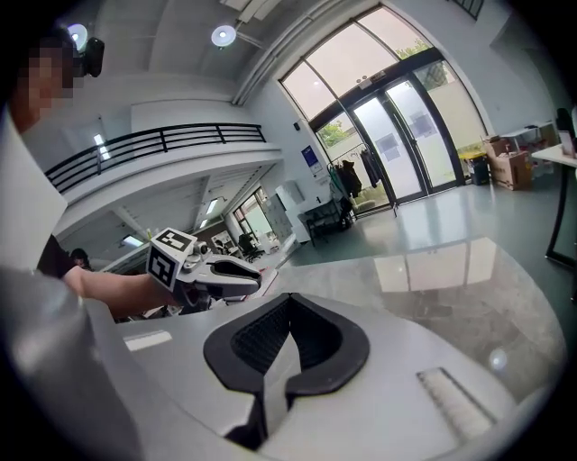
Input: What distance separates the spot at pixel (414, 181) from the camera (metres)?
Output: 2.21 m
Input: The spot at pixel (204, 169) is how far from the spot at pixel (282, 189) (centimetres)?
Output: 200 cm
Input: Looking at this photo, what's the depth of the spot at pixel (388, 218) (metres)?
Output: 2.37 m
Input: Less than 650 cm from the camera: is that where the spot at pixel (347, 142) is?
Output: Yes
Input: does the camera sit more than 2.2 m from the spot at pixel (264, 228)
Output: Yes
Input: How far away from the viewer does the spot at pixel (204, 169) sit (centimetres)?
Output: 213 cm
